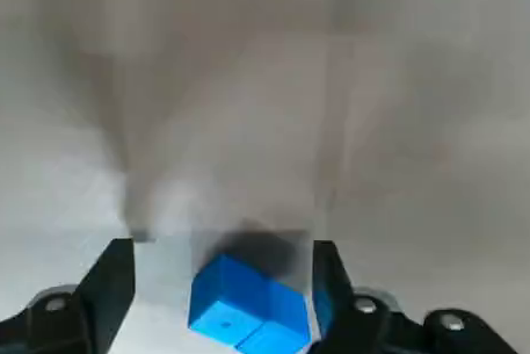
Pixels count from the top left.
> how do i move the hand so it points straight at the blue cube seen at (249, 313), left/right and up/down
right: 0.009 metres and down: 0.014 metres
> depth of the blue cube seen at (249, 313)
around 0.147 metres
